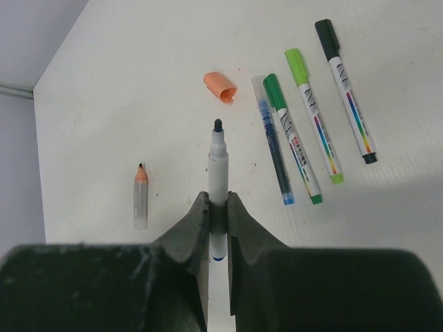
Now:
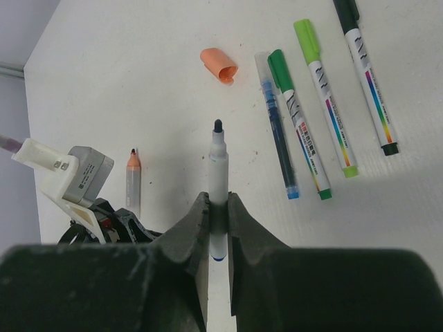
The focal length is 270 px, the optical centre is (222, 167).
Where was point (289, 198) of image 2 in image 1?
[285, 203]
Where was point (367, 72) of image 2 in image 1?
[347, 93]
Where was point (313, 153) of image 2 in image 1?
[304, 163]
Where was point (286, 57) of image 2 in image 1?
[279, 80]
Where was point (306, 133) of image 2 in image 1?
[298, 146]
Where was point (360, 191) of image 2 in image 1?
[346, 195]
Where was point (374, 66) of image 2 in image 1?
[354, 88]
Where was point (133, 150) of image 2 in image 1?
[141, 164]
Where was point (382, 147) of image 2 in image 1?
[363, 157]
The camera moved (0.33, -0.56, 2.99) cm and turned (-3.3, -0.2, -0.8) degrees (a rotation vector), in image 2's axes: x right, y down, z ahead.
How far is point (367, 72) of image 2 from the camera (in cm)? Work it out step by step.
In image 1: (347, 93)
Lens distortion: small
Corrected for the turn = (347, 93) rotated by (3.3, 0.2, 0.8) degrees = (352, 78)
Parallax in x = 352 − 367 = -15 px
Pixels from centre = 352 − 222 = 130 px
Depth = (focal length × move right − pixels from centre × move ahead) ÷ parallax = (270 × 0.33 − 130 × 2.99) ÷ (-15) = (89.1 − 388.7) ÷ (-15) = -299.6 ÷ (-15) = 20.0 cm
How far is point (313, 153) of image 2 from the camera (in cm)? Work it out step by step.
In image 1: (304, 163)
Lens distortion: small
Corrected for the turn = (304, 163) rotated by (3.3, 0.2, 0.8) degrees = (305, 149)
Parallax in x = 305 − 313 = -8 px, too small to triangulate
Depth by eye ≈ 22.3 cm
